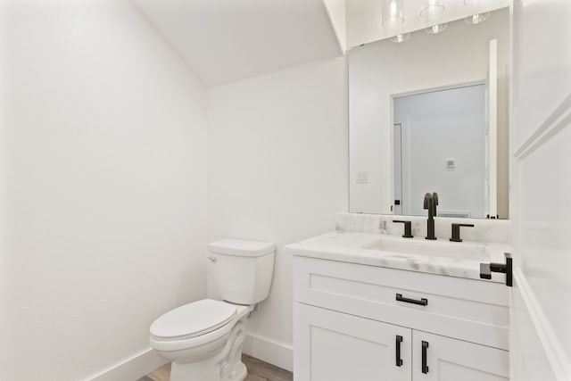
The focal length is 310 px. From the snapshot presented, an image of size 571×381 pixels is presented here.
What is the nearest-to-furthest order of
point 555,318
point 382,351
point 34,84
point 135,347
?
point 555,318 < point 382,351 < point 34,84 < point 135,347

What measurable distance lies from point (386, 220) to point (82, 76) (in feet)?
5.89

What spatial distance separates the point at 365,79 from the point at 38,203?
179 cm

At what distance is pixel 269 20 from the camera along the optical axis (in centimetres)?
175

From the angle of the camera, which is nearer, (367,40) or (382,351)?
(382,351)

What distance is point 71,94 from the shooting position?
5.32 ft

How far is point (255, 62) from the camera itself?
79.4 inches

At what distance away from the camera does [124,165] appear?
1855 millimetres

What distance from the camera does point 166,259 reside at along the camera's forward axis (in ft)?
6.88

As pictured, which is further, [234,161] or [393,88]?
[234,161]

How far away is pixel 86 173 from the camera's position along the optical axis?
1.68 m

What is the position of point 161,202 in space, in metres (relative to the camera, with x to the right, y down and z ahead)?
(-0.83, 0.08, 2.07)

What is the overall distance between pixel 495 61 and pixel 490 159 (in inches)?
17.1

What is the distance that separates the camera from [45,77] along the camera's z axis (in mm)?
1522

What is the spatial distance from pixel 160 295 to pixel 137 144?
0.99 metres

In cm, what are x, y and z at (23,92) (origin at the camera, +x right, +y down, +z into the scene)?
(-122, -46, 145)

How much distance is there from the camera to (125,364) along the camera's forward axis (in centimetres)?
183

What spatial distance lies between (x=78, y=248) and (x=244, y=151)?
1133 millimetres

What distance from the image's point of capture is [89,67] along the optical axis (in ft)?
5.54

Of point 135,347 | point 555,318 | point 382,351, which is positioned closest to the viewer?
point 555,318

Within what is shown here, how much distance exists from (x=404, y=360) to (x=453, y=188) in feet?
2.71

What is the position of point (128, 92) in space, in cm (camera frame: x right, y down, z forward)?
(-95, -59, 187)

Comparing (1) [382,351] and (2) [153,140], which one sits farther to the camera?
(2) [153,140]
